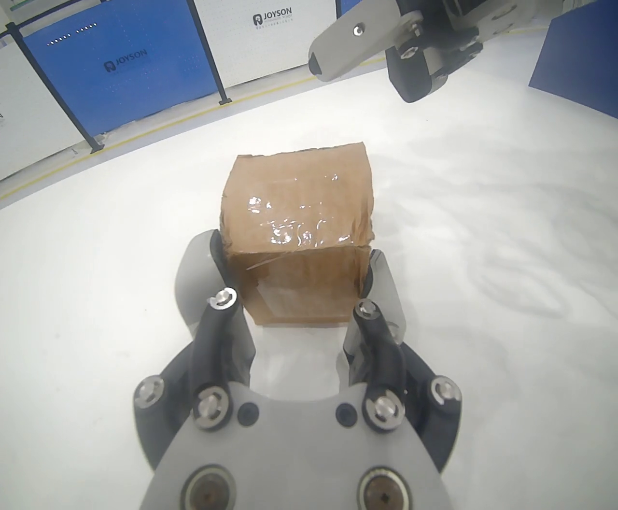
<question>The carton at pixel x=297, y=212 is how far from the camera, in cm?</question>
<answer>approximately 10.6 cm</answer>
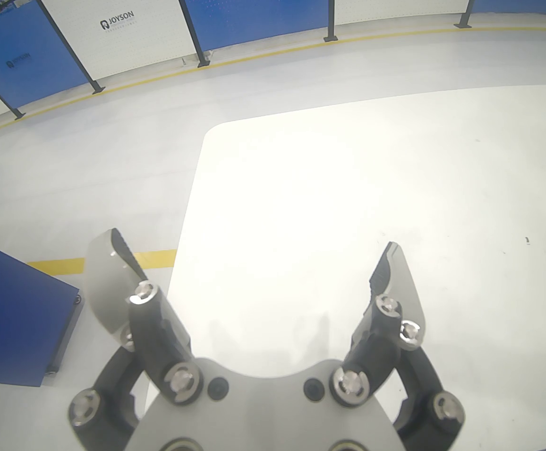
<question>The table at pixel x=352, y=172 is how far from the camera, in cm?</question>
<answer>approximately 39.0 cm</answer>
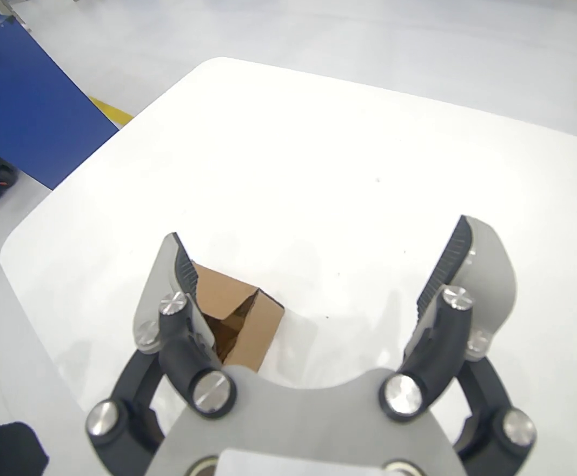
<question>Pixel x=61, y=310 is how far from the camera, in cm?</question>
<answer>approximately 35.1 cm</answer>
